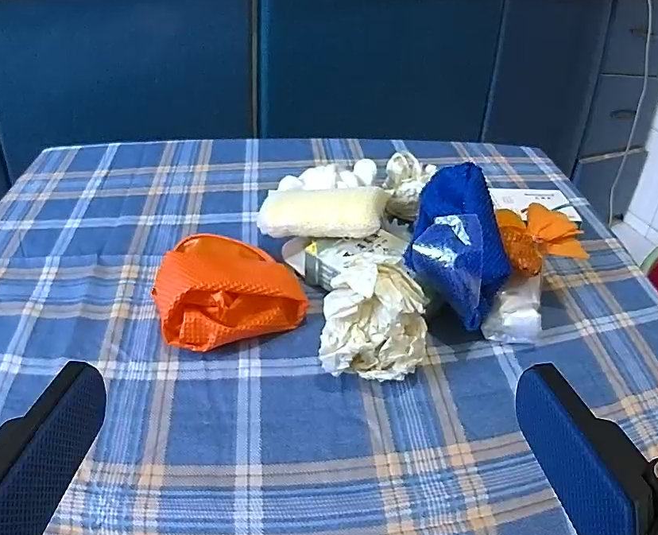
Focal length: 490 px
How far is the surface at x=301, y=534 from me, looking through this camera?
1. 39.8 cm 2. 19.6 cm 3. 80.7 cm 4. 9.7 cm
2
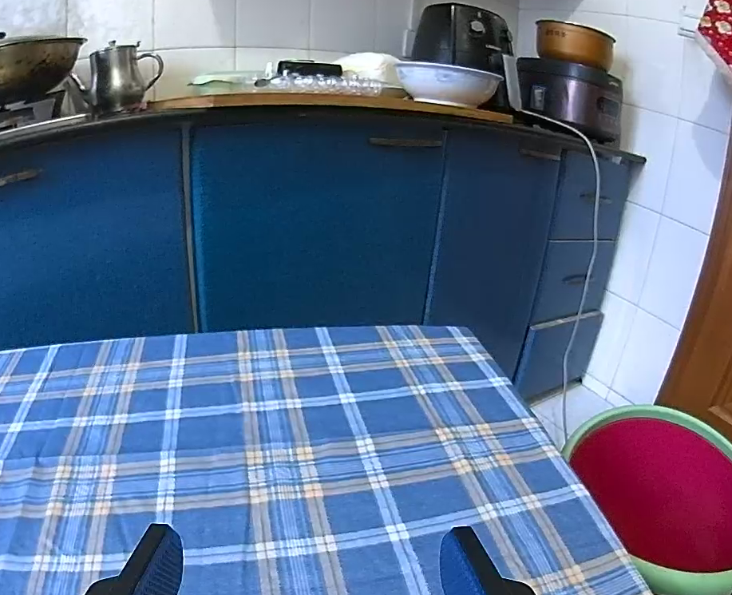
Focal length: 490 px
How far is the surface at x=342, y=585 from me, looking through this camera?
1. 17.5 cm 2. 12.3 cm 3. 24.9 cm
3
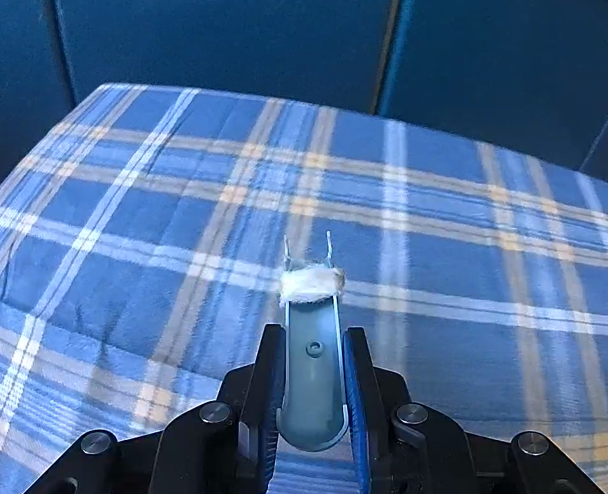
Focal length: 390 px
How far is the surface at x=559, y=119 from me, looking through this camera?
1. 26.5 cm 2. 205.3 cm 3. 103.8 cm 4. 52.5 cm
4
